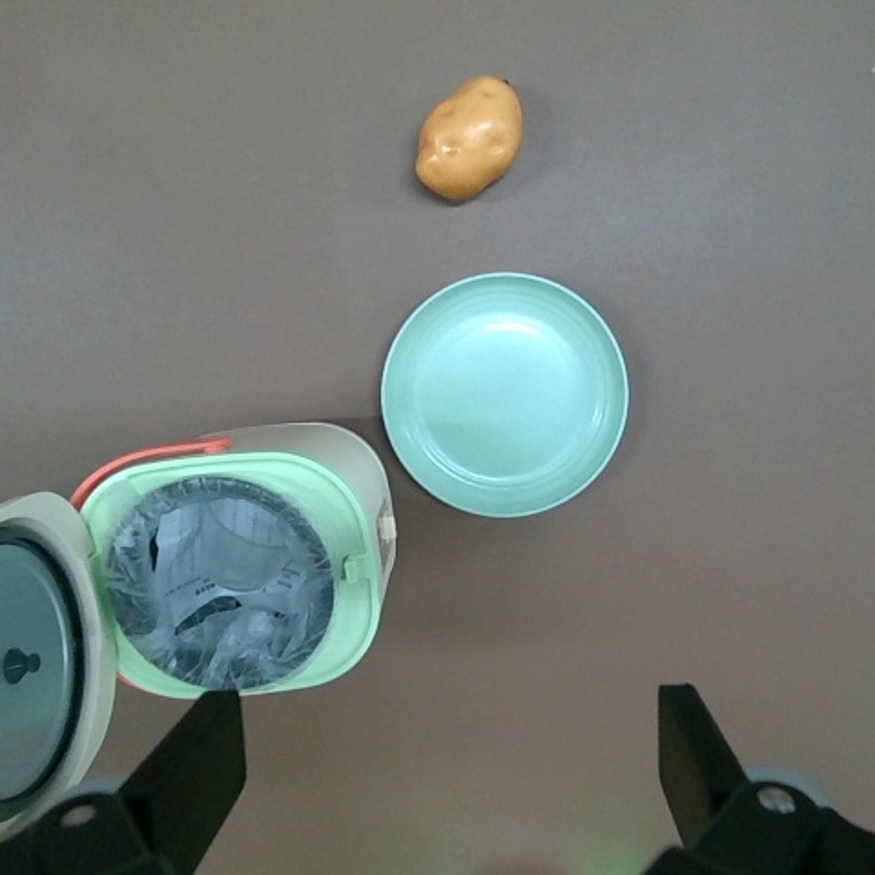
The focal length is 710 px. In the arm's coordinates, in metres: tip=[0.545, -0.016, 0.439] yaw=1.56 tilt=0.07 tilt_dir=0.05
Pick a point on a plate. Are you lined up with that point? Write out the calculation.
Plate: pixel (504, 387)
Spot straight below the gripper: (489, 396)
Error right in the picture ~ 0.012 m
Error up in the picture ~ 0.007 m
Picture right, in the arm's axes = (cos(yaw), sin(yaw)) = (cos(1.56), sin(1.56)) = (0.011, 1.000)
Picture up, in the arm's axes = (-sin(yaw), cos(yaw)) = (-1.000, 0.011)
Move = error right * picture right + error up * picture up = 0.012 * (0.011, 1.000) + 0.007 * (-1.000, 0.011) = (-0.007, 0.012) m
Target = tip + move = (0.545, -0.016) + (-0.007, 0.012) = (0.538, -0.004) m
Distance to move = sqrt((-0.007)**2 + 0.012**2) = 0.014 m
Lined up (within 0.02 m)? 0.014 < 0.02, so yes
